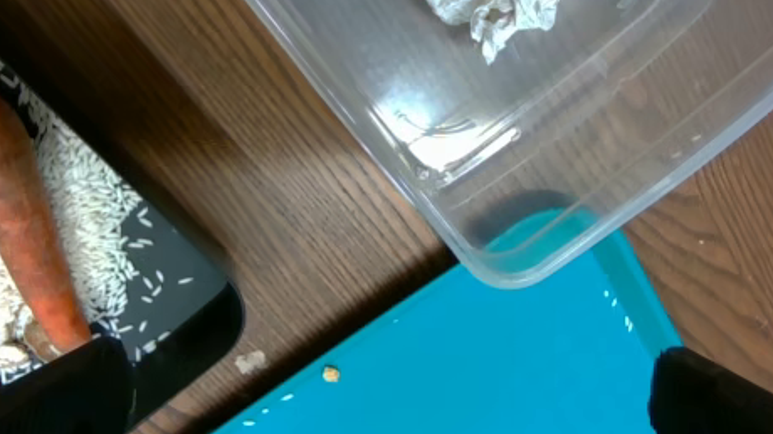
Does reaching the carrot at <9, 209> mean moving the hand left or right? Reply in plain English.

The lateral correction needed for the carrot at <9, 209> is to the left.

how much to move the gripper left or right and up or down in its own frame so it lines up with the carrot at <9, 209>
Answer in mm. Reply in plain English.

The alignment correction needed for the carrot at <9, 209> in the gripper frame is 150 mm left and 32 mm down.

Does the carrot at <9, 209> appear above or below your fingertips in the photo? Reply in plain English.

The carrot at <9, 209> appears above the fingertips in the photo.

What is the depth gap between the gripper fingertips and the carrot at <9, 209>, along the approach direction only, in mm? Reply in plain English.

For the fingertips to be even with the carrot at <9, 209>, the arm must advance 112 mm.

